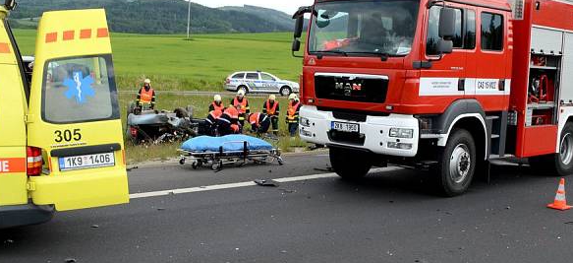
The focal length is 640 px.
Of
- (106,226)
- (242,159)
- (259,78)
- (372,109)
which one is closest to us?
(106,226)

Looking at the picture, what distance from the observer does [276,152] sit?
11.6m

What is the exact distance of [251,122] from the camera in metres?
17.2

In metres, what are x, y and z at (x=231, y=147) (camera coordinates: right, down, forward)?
(-0.94, 0.27, 11.06)

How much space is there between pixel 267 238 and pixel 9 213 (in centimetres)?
248

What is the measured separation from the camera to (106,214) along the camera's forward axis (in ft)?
25.0

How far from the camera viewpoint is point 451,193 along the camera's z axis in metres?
9.04

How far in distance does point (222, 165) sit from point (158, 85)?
96.2 ft

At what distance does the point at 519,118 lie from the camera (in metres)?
9.85

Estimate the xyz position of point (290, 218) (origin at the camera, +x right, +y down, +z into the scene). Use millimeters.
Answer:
(48, 1026, 7658)

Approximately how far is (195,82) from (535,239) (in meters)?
36.3

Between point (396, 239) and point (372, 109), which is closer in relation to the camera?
point (396, 239)

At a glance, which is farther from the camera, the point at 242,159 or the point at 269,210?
the point at 242,159

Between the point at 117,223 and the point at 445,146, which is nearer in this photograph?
the point at 117,223

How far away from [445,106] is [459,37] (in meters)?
0.96

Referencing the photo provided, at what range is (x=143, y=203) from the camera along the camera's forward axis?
26.9ft

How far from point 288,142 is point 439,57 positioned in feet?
22.9

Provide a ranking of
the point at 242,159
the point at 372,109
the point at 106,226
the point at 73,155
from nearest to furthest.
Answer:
1. the point at 73,155
2. the point at 106,226
3. the point at 372,109
4. the point at 242,159

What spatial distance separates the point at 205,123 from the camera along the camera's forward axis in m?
15.2

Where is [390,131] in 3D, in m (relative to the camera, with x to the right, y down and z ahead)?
(1.36, 0.00, 8.39)

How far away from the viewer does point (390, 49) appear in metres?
8.44

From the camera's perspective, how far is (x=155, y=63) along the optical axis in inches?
2360

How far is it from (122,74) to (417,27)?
4041 cm
